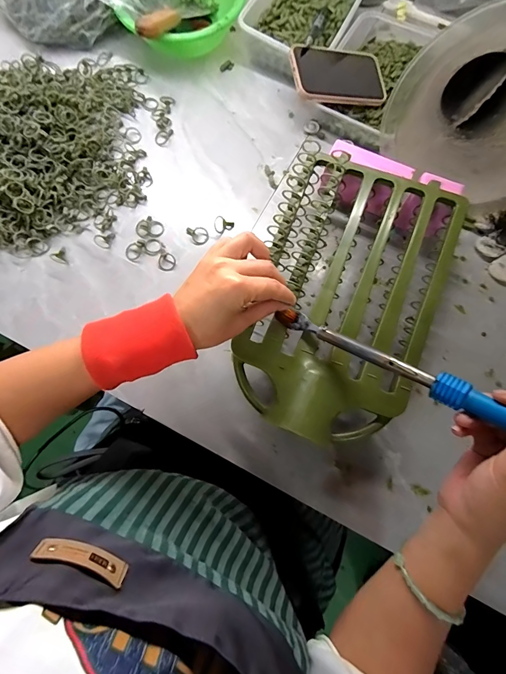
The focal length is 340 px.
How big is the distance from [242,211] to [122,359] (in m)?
0.300

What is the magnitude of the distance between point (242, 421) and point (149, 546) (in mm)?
177

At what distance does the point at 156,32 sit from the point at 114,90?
10.7 cm

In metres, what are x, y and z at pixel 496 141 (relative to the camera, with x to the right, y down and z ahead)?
(0.334, -0.269, 0.470)

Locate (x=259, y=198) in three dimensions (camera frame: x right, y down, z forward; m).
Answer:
(0.010, -0.204, 0.503)

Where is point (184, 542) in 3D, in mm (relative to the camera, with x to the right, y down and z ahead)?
(-66, 200, 333)

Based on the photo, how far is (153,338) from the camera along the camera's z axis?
0.984 feet

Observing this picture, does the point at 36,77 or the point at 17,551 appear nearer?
the point at 17,551

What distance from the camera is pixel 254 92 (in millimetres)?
564

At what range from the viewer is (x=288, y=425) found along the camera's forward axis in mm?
355

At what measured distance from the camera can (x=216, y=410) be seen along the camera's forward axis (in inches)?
16.56

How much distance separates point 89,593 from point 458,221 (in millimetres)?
491

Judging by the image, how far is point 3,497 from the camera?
281 millimetres

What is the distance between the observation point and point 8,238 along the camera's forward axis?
0.465 meters

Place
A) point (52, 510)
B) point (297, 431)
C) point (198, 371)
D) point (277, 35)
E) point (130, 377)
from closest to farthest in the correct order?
1. point (52, 510)
2. point (130, 377)
3. point (297, 431)
4. point (198, 371)
5. point (277, 35)

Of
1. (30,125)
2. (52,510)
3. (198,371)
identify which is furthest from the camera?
(30,125)

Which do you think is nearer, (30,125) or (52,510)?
(52,510)

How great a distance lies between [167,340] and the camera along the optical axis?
0.995ft

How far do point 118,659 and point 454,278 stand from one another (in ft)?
1.700

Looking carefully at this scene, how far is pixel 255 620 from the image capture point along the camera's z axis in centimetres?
23.8

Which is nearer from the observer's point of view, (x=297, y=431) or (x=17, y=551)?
(x=17, y=551)

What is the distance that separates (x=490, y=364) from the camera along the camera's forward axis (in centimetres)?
44.2

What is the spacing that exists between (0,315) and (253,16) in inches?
23.33
